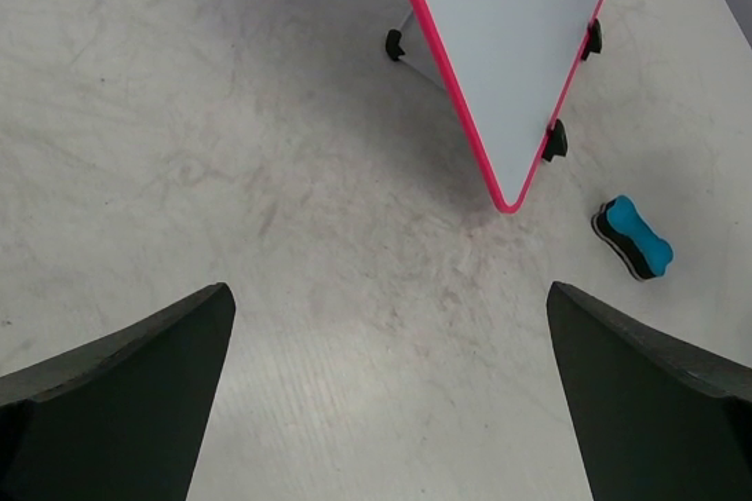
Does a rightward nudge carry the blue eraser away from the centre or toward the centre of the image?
away from the centre
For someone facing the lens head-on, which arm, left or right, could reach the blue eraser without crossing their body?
left
